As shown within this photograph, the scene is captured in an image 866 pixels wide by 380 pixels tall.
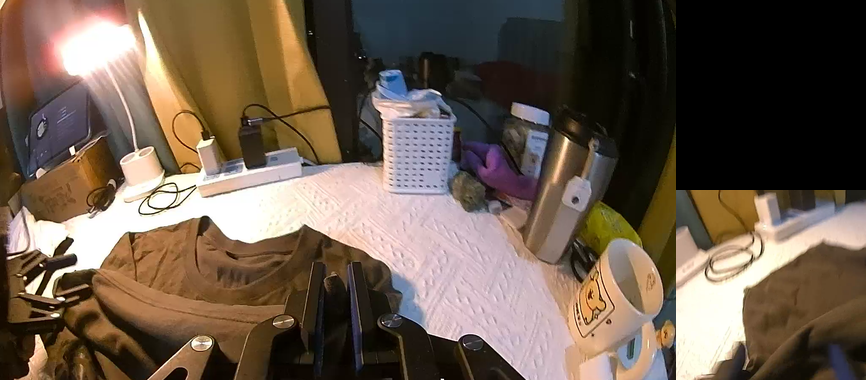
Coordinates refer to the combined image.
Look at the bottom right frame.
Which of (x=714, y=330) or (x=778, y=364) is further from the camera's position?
(x=714, y=330)

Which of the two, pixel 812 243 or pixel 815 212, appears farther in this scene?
pixel 815 212

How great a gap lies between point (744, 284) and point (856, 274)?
6.22 inches

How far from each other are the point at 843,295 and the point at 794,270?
0.262ft

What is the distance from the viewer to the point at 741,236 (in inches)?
15.00

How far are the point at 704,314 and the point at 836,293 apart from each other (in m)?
0.172

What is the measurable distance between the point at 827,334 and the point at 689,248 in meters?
0.313

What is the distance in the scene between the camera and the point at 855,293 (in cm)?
19.2

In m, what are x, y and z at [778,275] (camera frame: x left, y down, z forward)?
(-0.010, -0.013, 0.245)

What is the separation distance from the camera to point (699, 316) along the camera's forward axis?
22.4 centimetres

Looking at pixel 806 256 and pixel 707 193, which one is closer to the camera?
pixel 806 256

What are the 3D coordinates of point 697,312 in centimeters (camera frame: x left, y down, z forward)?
(10.3, 3.6, 22.9)

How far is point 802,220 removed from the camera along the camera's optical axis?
1.095 ft

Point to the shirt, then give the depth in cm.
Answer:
[848, 289], 19.9 cm

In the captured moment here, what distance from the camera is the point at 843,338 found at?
11.7 centimetres

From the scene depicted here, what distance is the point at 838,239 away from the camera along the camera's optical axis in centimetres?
29.7

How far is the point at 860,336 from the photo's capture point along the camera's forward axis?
0.374ft

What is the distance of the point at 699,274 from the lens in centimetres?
30.2
